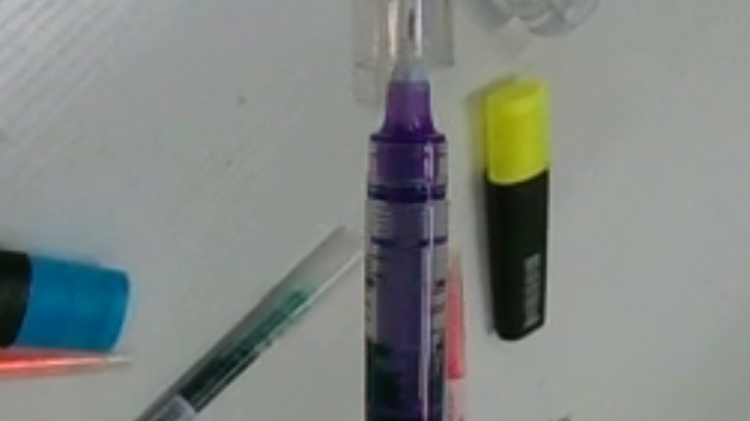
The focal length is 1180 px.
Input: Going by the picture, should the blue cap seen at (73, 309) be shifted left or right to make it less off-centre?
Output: Right
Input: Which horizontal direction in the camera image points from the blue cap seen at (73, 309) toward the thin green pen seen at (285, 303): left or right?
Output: Right
